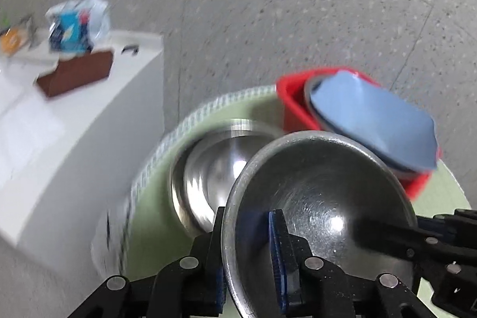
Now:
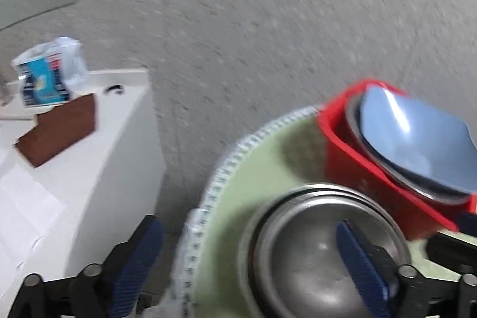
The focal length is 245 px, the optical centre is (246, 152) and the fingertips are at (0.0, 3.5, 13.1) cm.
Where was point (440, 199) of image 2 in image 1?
[385, 167]
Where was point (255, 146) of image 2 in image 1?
[228, 104]
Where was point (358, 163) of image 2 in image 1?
[304, 122]
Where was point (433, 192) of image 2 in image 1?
[379, 159]
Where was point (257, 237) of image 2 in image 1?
[186, 158]
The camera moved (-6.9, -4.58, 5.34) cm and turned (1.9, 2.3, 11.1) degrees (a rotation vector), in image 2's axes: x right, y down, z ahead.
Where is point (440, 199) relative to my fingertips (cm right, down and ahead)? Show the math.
Same point in image 1: (385, 167)
Lens distortion: too large to triangulate
Depth ≈ 23.1 cm
Right of the camera ≈ 24.3 cm
Down from the camera ≈ 5.9 cm
Offset = (right, down, depth) - fingertips = (24.3, 5.9, 23.1) - (0.0, 3.5, 13.1) = (24.3, 2.4, 10.0) cm
If I closed now, would that point be between the fingertips? no
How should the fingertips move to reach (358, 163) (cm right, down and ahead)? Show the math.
Same point in image 1: (304, 122)
Lens distortion: too large to triangulate
Depth ≈ 27.7 cm
Right of the camera ≈ 13.7 cm
Down from the camera ≈ 1.3 cm
Offset = (right, down, depth) - fingertips = (13.7, 1.3, 27.7) - (0.0, 3.5, 13.1) = (13.7, -2.2, 14.6) cm
If I closed now, would that point be between the fingertips? no
